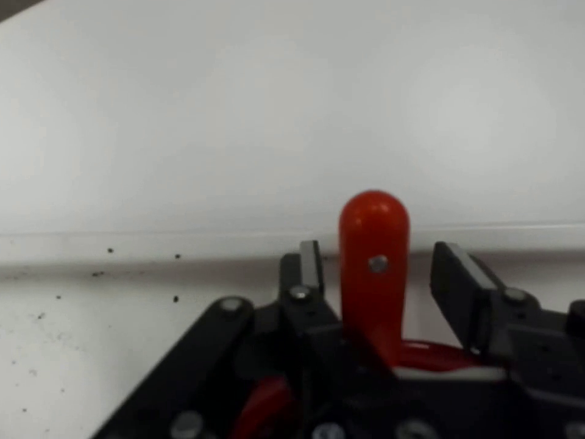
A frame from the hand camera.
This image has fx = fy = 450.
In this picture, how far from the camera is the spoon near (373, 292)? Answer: Approx. 14.1 centimetres
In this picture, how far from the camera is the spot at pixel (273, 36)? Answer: Approx. 21.1 centimetres
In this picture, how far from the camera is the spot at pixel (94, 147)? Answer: Approx. 20.5 centimetres
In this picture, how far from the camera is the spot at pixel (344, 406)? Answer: Approx. 8.5 centimetres
